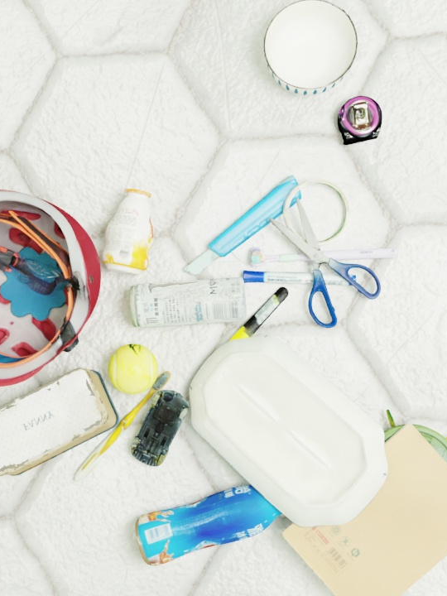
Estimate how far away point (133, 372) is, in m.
0.946
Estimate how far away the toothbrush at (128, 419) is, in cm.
100.0
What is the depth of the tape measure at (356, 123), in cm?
97.8
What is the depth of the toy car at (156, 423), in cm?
98.8
